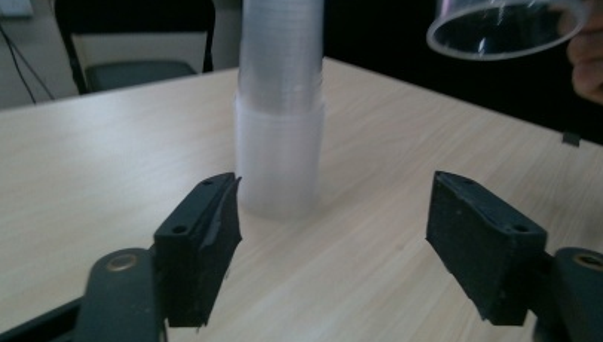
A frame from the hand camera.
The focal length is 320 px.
Could you figure out which of the surface at column 349, row 284 and the surface at column 577, row 220 is farther away?
Answer: The surface at column 577, row 220.
How far off is the surface at column 403, row 231 from whoever took this picture? No need to be exact.
Answer: About 27 cm.
depth from camera for the surface at column 134, row 186
No need to be exact.
Answer: About 30 cm.
Checking: how far is the surface at column 190, row 109 from my camera right now? No need to be exact.
Answer: About 44 cm.
How far from the camera would you say the surface at column 272, row 130 is? No need to be exact.
Answer: About 23 cm.
Estimate the real-world distance between the surface at column 577, row 220 and the surface at column 349, row 284. No need to be exact.
Answer: About 24 cm.
